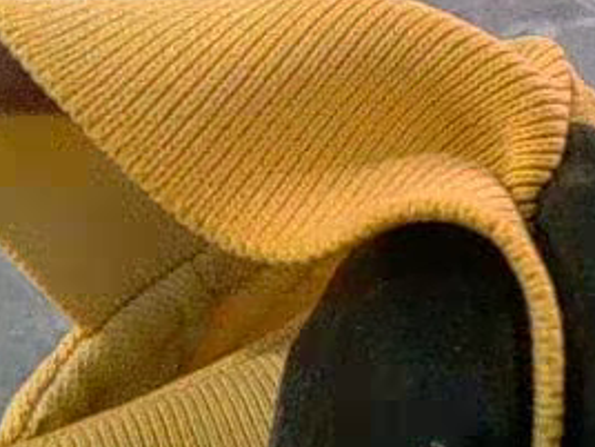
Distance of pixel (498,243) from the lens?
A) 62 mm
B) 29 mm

A

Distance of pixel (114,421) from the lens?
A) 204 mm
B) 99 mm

B

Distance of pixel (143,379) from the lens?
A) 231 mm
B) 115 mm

B

